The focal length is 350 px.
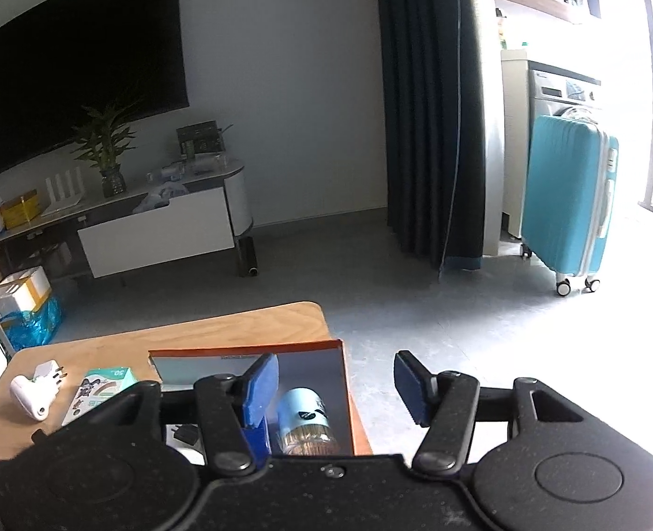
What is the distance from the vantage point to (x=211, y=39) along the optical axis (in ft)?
4.030

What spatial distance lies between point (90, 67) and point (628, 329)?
7.581 ft

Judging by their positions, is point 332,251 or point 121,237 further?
point 332,251

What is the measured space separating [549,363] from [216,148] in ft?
4.744

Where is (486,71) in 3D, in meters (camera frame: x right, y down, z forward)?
(0.534, -0.663, 0.966)

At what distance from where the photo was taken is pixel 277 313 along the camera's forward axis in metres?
0.484

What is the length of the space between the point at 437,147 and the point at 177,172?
0.956 metres

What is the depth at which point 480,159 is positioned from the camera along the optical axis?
3.442ft

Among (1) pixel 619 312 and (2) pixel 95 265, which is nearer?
(1) pixel 619 312

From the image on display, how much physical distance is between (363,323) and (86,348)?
0.790 metres

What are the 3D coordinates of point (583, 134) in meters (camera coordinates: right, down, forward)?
(0.793, -0.418, 0.820)

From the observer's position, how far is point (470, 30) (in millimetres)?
875

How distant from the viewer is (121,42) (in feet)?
3.558

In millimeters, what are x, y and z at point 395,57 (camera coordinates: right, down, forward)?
(274, -849, 1228)

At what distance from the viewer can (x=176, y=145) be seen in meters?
1.395

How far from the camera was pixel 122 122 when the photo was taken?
3.981ft

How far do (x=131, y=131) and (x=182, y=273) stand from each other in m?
0.699

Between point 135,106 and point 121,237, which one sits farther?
point 135,106

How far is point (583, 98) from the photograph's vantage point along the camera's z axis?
118.2cm

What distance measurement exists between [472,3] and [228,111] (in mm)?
1069

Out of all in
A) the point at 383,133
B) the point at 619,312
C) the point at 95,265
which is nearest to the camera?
the point at 619,312

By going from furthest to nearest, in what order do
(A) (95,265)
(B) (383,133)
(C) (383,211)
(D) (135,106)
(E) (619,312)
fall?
(C) (383,211) → (B) (383,133) → (D) (135,106) → (A) (95,265) → (E) (619,312)

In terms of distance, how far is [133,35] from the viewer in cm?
108.8
